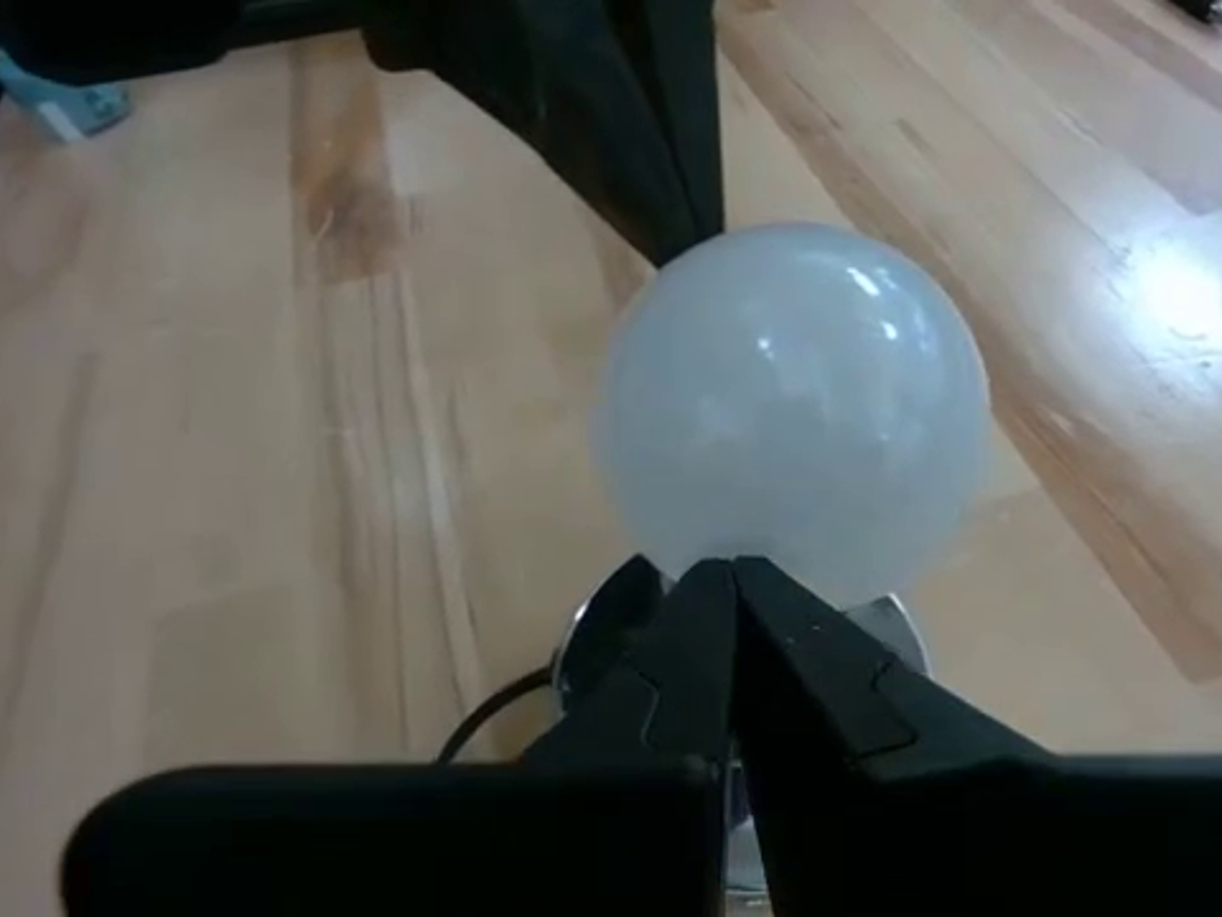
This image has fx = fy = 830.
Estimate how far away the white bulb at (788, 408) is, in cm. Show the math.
Real size ≈ 5.6 cm
Opposite edges: (606, 377), (985, 442)
Size in pixels = √((985 − 606)² + (442 − 377)²) = 385 px
Distance from the camera = focal length × real size / size in pixels = 830 × 5.6 / 385 = 12.1 cm
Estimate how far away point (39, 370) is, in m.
0.31
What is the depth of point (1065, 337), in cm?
30.3
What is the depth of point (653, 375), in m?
0.12
